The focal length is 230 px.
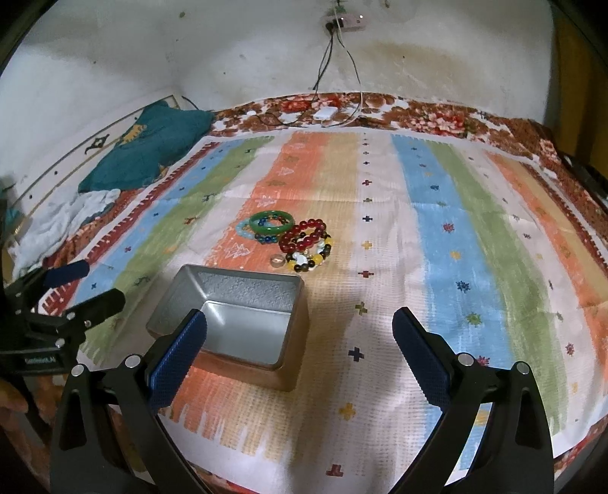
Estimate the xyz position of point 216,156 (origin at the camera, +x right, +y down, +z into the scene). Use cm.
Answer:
(-27.7, -29.7, 67.2)

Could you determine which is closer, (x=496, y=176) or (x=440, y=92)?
(x=496, y=176)

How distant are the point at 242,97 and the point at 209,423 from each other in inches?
50.63

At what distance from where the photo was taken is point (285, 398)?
0.186 metres

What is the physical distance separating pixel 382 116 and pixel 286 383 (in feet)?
2.948

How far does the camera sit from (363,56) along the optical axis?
0.734 m

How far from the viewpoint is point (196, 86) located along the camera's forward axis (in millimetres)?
968

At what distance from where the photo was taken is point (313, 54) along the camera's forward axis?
2.552 ft

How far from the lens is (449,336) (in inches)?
8.03

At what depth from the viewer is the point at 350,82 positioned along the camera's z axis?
84.3 cm

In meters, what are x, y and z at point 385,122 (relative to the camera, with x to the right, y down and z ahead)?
(0.299, -0.459, 0.722)

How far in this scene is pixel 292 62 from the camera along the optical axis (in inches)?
32.41

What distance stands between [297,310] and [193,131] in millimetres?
931

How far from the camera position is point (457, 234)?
31.7cm

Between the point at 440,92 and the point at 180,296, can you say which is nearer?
the point at 180,296

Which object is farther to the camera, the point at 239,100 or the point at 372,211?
the point at 239,100

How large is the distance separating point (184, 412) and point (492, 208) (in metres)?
0.589
